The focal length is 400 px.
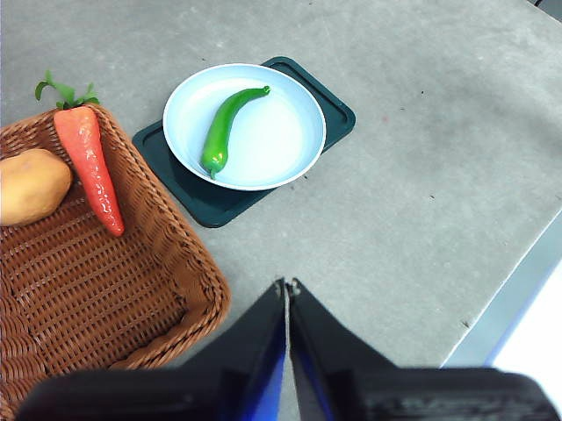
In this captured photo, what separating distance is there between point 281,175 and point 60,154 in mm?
244

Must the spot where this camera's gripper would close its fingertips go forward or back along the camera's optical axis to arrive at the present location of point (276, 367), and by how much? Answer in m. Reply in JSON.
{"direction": "back", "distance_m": 0.026}

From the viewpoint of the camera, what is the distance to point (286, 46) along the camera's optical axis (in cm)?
60.3

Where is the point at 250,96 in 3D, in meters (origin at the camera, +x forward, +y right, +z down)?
(0.521, -0.048, -0.151)

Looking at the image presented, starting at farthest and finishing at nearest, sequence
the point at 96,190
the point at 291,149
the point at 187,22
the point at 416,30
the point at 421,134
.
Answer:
1. the point at 416,30
2. the point at 187,22
3. the point at 421,134
4. the point at 291,149
5. the point at 96,190

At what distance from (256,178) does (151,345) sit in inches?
8.63

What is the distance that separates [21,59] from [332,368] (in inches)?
24.40

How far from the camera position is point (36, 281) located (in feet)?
1.274

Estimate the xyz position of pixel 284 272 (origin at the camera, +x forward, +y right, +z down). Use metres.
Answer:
(0.431, -0.004, 0.067)

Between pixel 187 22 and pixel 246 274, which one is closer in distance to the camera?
pixel 246 274

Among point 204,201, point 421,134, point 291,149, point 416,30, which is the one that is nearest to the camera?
point 204,201

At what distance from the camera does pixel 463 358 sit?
0.414 metres

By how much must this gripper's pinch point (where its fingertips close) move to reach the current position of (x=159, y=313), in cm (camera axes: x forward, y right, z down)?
(25.2, -12.3, 7.2)

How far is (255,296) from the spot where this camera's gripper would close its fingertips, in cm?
29.1

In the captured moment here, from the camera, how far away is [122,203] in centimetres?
42.9

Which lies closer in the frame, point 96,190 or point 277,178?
point 96,190

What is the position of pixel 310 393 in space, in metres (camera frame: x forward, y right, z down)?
(0.089, 0.005, 0.040)

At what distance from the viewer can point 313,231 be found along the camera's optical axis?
45.9cm

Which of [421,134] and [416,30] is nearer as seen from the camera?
[421,134]

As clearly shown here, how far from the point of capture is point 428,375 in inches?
2.18

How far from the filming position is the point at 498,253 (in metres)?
0.479

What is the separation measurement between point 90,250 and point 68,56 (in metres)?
0.297

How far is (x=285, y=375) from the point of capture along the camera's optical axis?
0.383 metres

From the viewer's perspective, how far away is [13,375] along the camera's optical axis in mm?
311

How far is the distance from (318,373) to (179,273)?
32.8cm

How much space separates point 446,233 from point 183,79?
15.69 inches

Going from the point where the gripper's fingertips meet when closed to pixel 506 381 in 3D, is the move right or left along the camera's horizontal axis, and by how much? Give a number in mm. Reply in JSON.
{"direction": "right", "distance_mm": 30}
